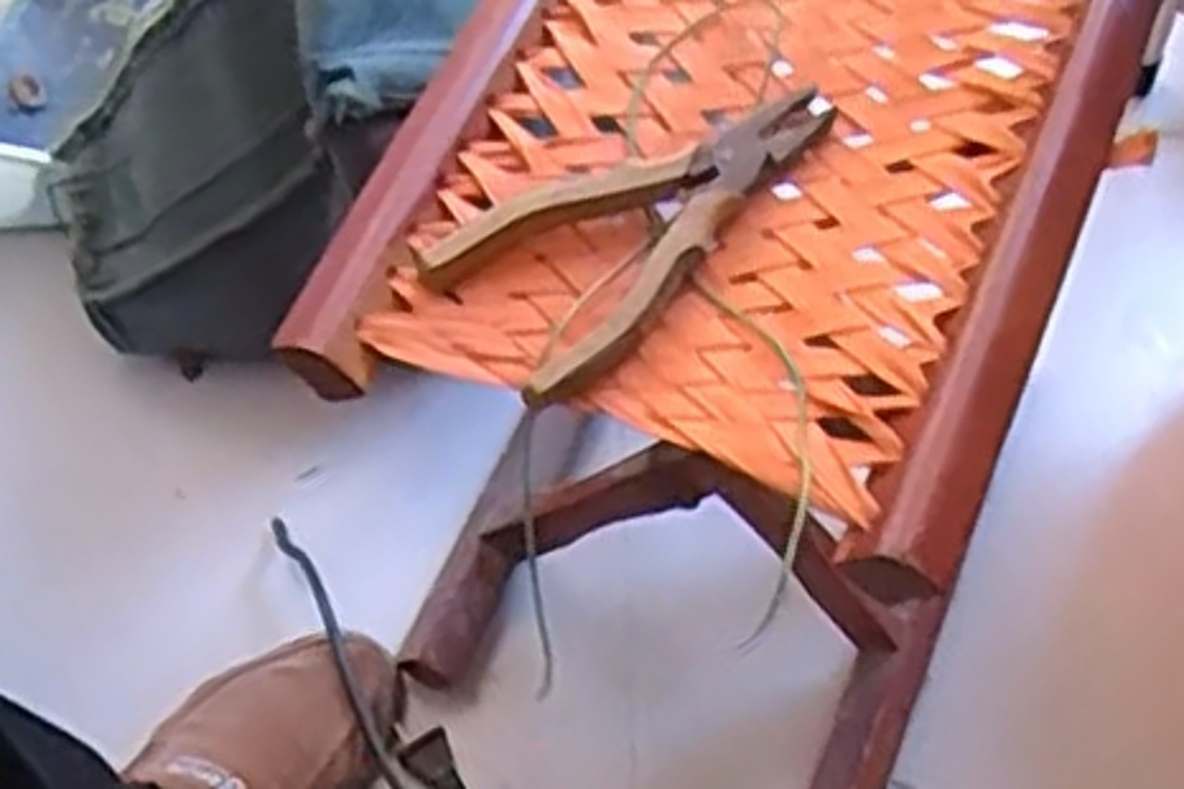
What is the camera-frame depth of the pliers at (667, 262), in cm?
56.3
